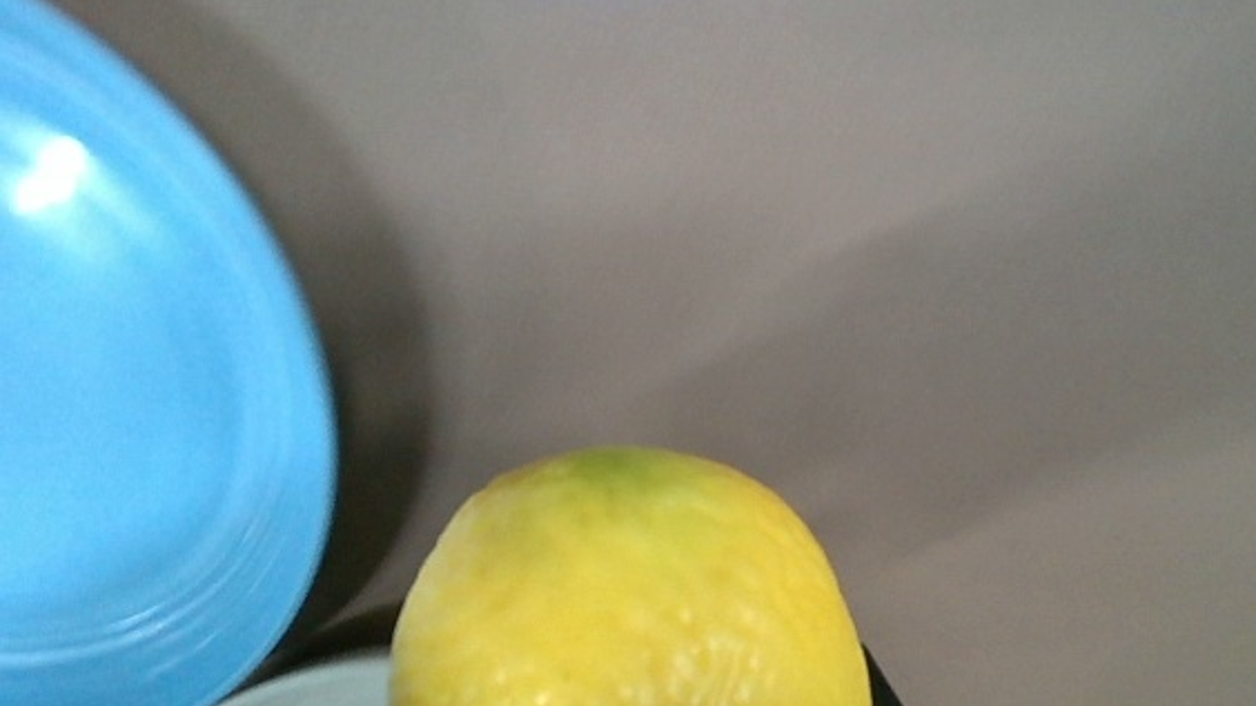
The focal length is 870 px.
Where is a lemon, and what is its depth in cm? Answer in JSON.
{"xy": [631, 689], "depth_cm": 10.1}
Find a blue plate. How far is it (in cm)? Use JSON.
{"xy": [112, 499], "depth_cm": 21.2}
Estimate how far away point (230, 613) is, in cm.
21.4
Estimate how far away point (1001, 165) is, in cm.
20.3
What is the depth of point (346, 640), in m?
0.24
